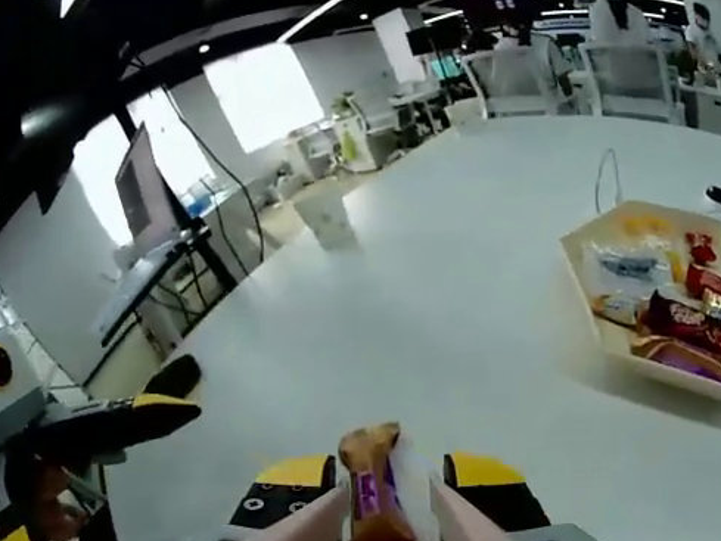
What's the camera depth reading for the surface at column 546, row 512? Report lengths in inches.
3.8
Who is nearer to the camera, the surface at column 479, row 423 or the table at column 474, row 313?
surface at column 479, row 423
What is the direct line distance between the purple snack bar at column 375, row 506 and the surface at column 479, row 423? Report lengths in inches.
3.1
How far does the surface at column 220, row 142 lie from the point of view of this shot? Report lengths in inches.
159.2
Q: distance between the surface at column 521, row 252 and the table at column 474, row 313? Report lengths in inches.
3.5
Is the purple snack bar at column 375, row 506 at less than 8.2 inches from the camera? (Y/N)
Y
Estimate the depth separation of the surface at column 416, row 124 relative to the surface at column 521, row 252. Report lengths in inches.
132.3
